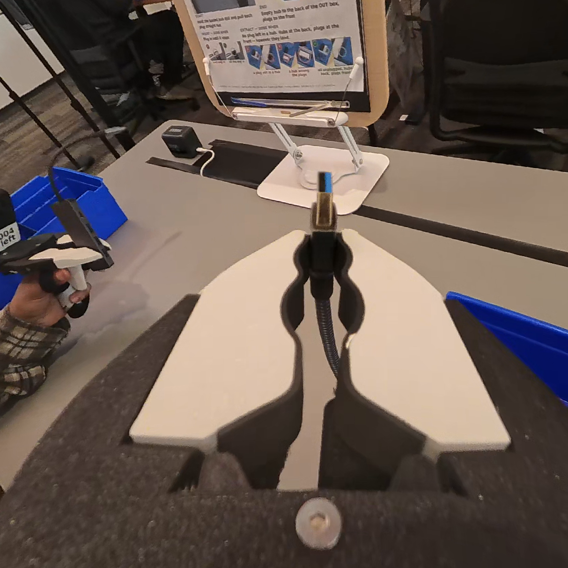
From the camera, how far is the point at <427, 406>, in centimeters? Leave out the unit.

6.7

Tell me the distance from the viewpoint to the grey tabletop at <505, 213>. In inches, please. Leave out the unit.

20.1

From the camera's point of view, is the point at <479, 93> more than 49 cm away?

yes

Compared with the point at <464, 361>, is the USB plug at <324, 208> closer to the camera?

no

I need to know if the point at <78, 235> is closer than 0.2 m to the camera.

no

